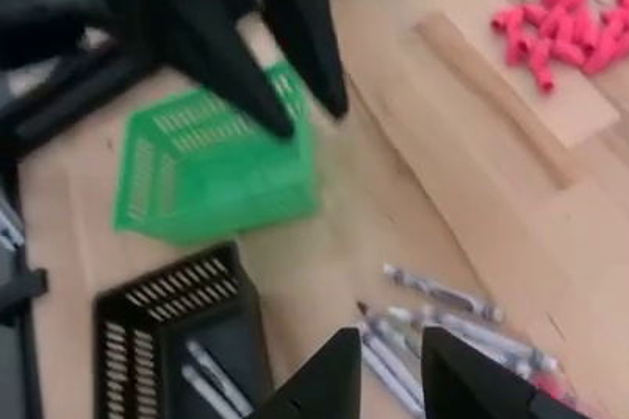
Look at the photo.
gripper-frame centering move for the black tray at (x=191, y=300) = left by 12cm; down by 10cm
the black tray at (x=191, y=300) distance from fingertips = 28cm
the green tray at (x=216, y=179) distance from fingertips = 35cm
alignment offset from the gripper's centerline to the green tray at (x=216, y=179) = left by 12cm; down by 3cm
